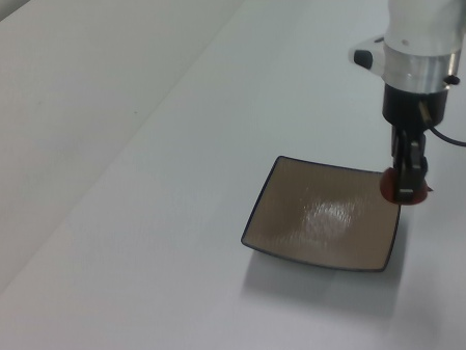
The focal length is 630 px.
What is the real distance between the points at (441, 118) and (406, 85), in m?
0.077
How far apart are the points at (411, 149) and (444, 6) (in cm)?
18.4
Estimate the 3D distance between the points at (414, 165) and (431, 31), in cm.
16.6
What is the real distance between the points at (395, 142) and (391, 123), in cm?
3.4
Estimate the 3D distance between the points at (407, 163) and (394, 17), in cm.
17.7
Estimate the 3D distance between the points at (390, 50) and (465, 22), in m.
0.089
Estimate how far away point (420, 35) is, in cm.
69.4
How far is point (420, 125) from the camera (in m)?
0.756
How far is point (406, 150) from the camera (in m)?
0.774
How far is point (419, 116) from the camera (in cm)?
75.0
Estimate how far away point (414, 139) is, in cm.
76.7
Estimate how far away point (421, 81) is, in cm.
71.8
